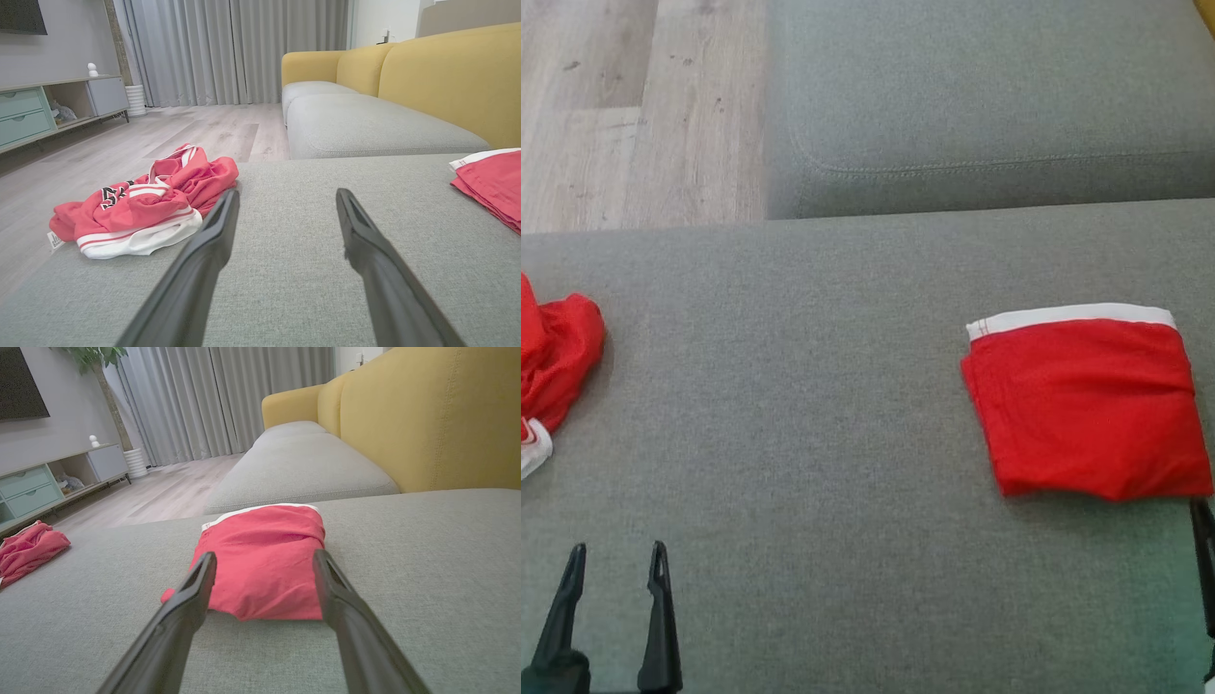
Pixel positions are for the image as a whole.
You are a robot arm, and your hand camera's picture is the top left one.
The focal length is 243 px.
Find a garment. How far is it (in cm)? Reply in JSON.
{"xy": [142, 203], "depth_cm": 25.4}
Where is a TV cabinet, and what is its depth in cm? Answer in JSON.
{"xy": [29, 113], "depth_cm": 154.2}
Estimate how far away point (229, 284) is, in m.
0.217
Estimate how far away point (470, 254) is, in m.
0.232
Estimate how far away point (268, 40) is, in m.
3.356
